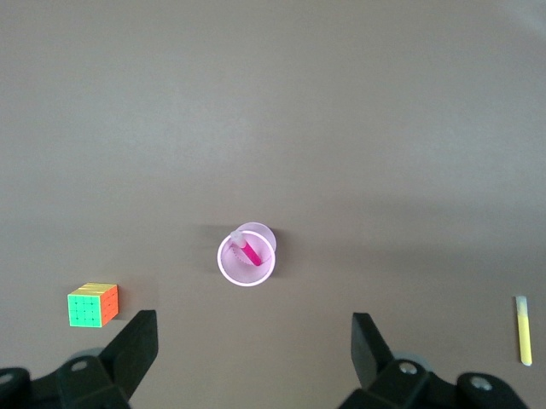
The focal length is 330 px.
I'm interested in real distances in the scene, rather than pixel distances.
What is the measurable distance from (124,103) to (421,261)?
61.0 cm

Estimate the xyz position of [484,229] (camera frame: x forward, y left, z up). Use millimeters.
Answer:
(586, -373, -39)

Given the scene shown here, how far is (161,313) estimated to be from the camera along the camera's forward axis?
25.26 inches

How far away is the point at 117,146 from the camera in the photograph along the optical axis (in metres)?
0.604

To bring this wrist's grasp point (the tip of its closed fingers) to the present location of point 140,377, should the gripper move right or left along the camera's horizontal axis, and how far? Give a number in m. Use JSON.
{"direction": "left", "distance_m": 0.044}

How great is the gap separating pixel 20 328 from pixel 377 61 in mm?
853

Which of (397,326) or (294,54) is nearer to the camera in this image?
(294,54)

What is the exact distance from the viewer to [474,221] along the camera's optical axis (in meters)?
0.586

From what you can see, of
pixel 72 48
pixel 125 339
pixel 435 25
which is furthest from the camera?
pixel 72 48

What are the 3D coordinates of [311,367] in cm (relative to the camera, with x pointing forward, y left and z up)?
(63.9, -7.1, -31.0)

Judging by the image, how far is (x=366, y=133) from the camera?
576 mm

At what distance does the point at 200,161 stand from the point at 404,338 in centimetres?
50.6

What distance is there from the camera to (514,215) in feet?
1.903

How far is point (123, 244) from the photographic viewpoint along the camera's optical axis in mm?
628

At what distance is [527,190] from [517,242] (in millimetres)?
94

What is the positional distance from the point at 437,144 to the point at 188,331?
1.892 feet

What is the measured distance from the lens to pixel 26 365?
26.45 inches

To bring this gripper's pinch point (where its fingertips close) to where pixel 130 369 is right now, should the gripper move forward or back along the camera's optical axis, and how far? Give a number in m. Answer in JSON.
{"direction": "back", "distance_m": 0.039}

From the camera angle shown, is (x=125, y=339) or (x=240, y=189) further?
(x=240, y=189)

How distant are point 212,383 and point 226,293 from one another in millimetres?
191

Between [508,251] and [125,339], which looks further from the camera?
[508,251]

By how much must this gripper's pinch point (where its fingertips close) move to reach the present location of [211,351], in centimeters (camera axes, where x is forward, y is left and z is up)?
(48.2, 11.6, -22.0)

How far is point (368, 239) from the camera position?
601 mm

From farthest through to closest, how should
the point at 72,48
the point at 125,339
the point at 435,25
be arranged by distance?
the point at 72,48, the point at 435,25, the point at 125,339

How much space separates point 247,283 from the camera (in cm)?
53.2

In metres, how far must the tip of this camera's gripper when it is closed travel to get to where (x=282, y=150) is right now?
0.455

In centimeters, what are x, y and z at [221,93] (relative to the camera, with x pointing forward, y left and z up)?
(58.1, 9.5, 20.2)
